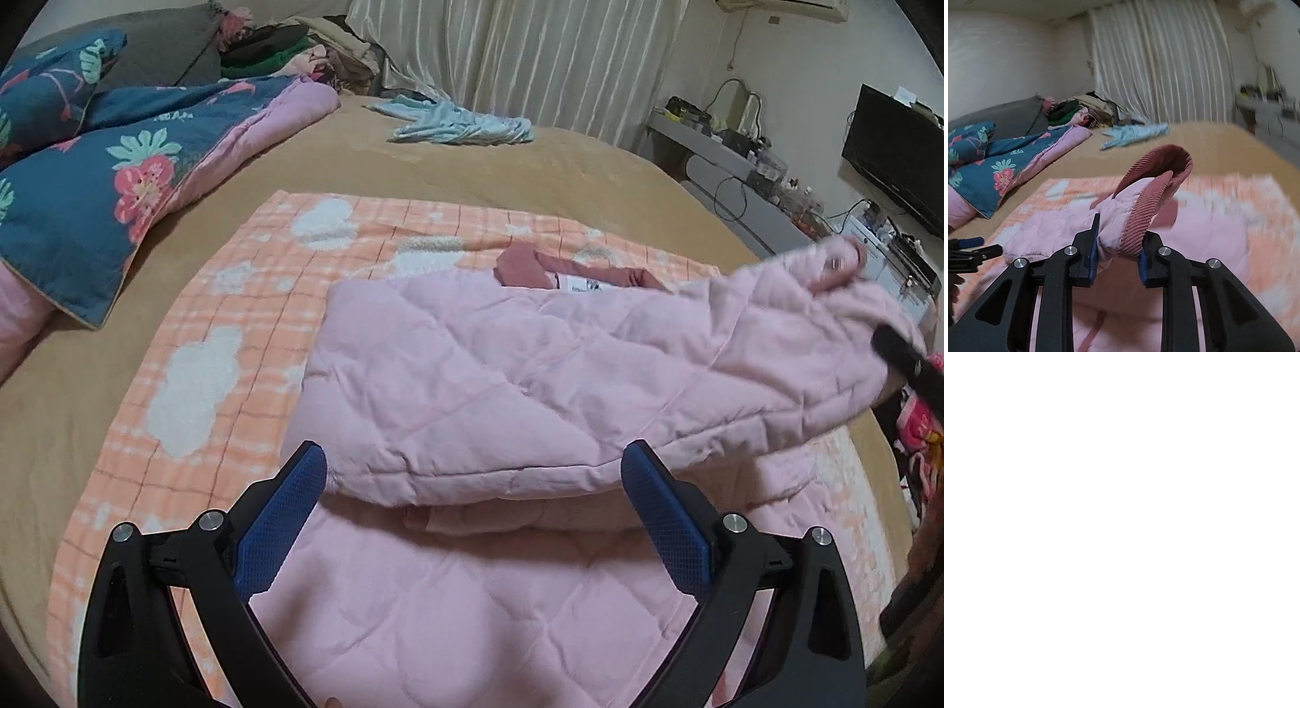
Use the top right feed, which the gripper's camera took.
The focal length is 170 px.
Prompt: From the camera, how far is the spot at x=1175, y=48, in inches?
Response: About 74.4 in

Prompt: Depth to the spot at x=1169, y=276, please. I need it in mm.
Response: About 63 mm

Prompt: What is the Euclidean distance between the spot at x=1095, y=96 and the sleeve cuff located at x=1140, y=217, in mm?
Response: About 2758 mm

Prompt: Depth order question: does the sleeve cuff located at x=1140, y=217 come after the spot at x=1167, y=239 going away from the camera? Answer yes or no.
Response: No

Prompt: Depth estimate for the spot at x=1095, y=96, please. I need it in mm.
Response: About 2462 mm

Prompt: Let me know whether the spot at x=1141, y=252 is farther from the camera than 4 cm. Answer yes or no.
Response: Yes

